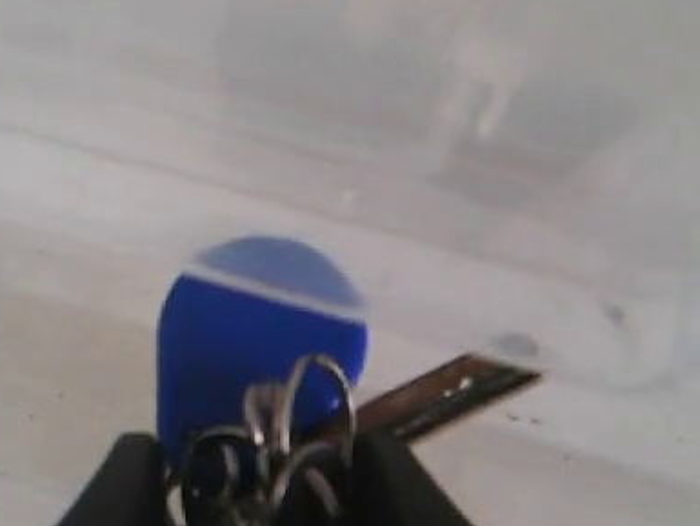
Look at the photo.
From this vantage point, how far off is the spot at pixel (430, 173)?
That's 23.7 cm.
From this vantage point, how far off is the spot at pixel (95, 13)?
That's 24.4 cm.
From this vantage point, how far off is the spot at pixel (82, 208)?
That's 22.8 cm.
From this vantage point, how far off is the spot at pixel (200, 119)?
That's 23.7 cm.
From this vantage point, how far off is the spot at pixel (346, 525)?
That's 11.0 cm.
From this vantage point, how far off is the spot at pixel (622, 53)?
That's 24.8 cm.
